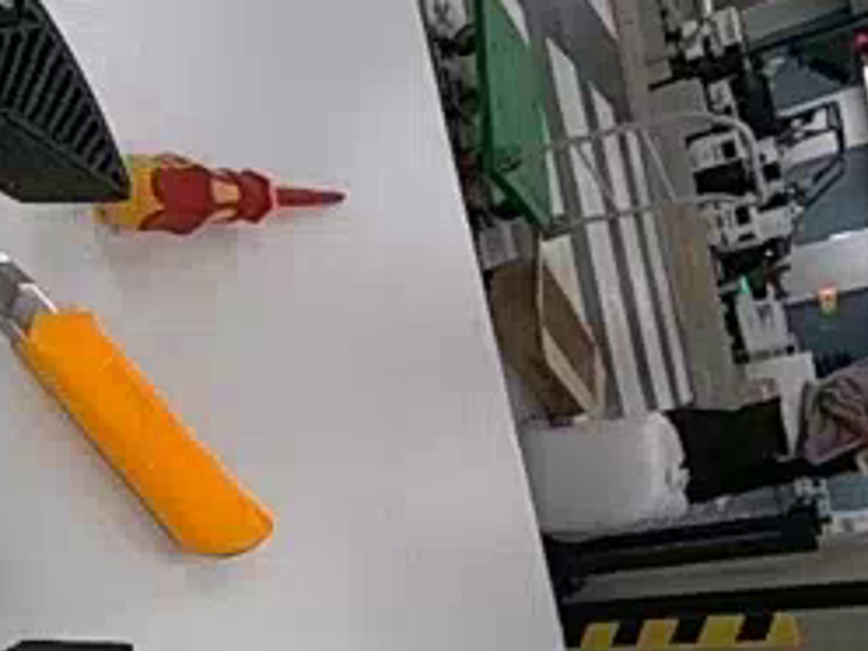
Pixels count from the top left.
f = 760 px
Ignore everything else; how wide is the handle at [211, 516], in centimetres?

2.7

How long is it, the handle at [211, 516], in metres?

0.119

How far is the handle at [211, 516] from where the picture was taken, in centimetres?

30.0

